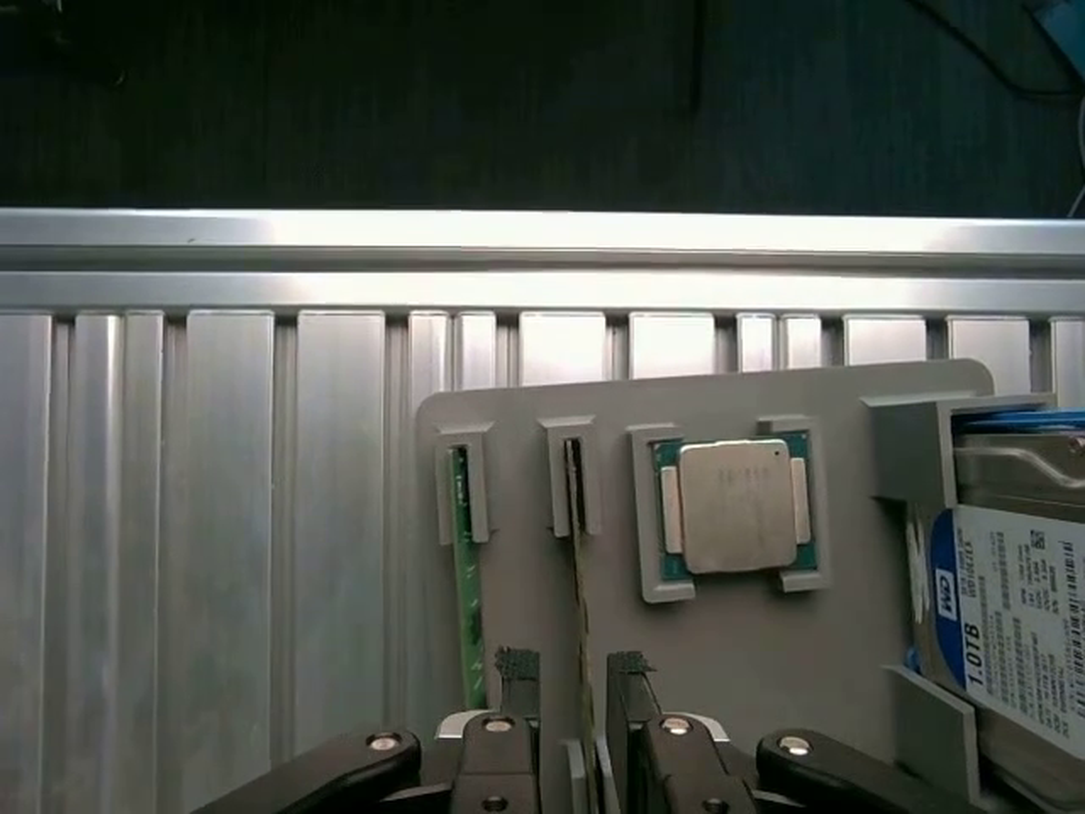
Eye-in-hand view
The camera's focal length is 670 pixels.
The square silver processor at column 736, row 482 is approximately 37 millimeters in width.
